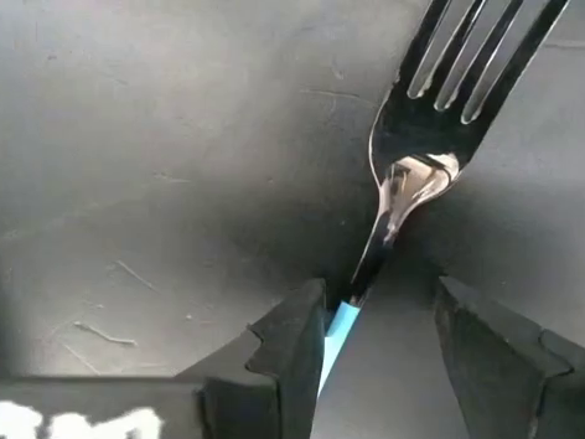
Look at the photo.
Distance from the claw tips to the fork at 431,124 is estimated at 0.046 metres.
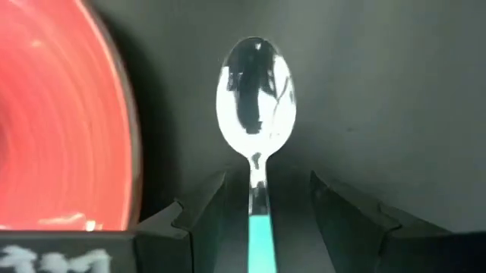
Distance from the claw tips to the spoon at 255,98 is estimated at 0.037 metres.
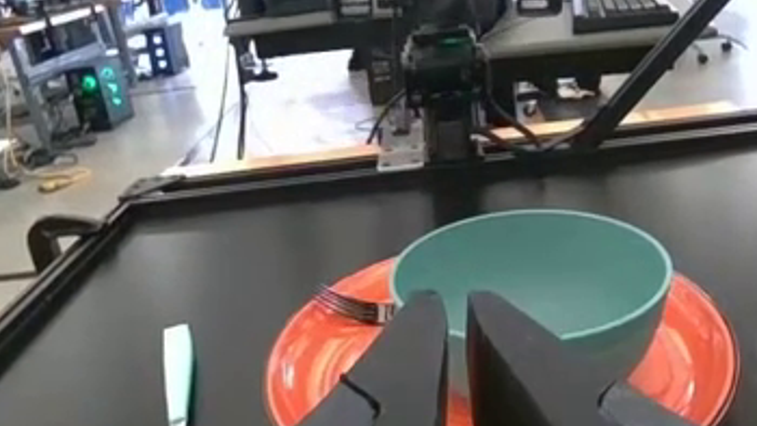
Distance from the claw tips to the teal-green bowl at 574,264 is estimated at 0.324 metres.
